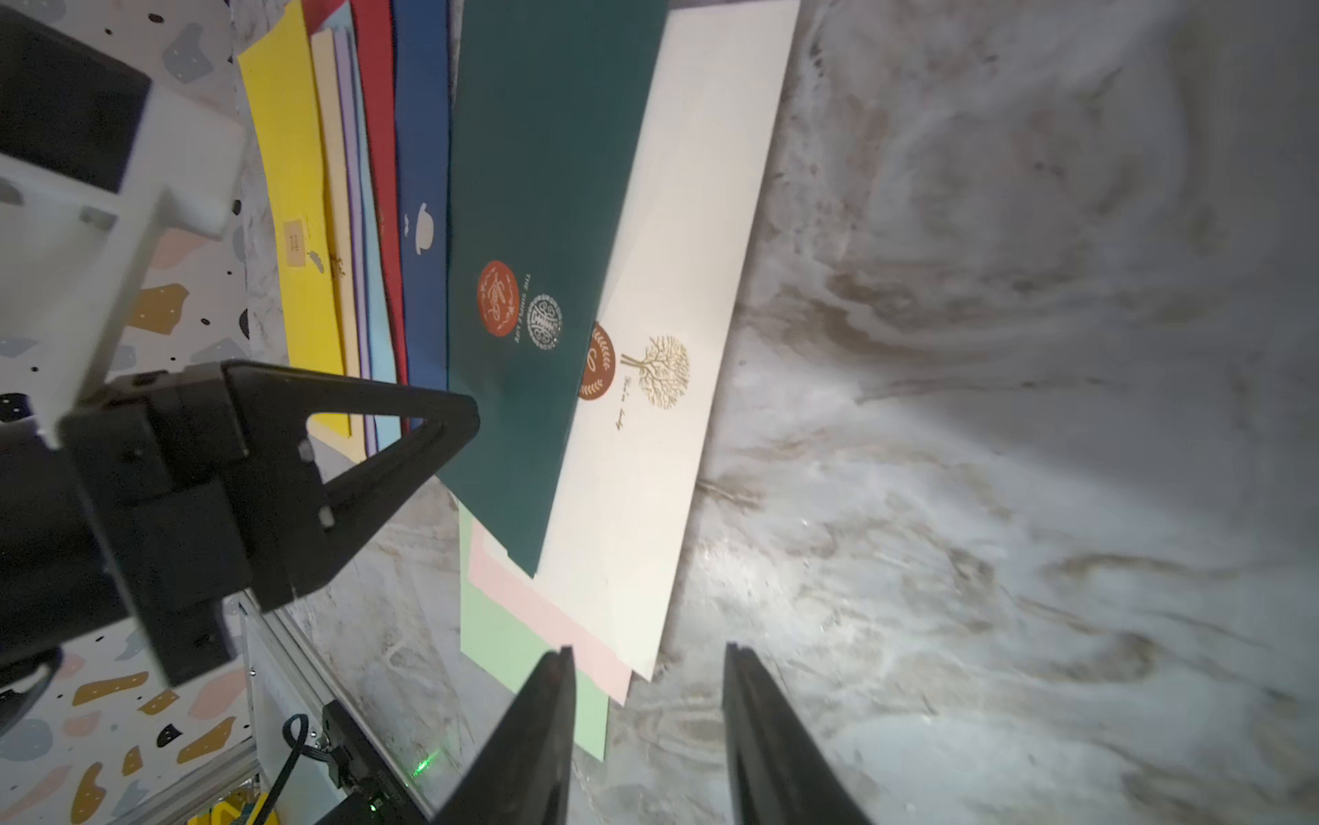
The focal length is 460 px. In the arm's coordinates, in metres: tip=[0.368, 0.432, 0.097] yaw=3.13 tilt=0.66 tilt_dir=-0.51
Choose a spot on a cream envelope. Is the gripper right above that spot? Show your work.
Cream envelope: pixel (606, 568)
Spot straight below the gripper: (780, 540)
Error right in the image ~ -0.076 m
Error up in the image ~ -0.031 m
Image right, in the arm's axes = (cos(yaw), sin(yaw)) = (cos(3.13), sin(3.13)) = (-1.000, 0.012)
Image up, in the arm's axes = (-sin(yaw), cos(yaw)) = (-0.012, -1.000)
Move = error right * image right + error up * image up = -0.076 * (-1.000, 0.012) + (-0.031) * (-0.012, -1.000) = (0.076, 0.030) m
New position = tip + move = (0.368, 0.432) + (0.076, 0.030) = (0.444, 0.462) m
Distance to move = sqrt(0.076**2 + 0.030**2) = 0.082 m
Lined up (within 0.02 m)? 0.082 >= 0.02, so no
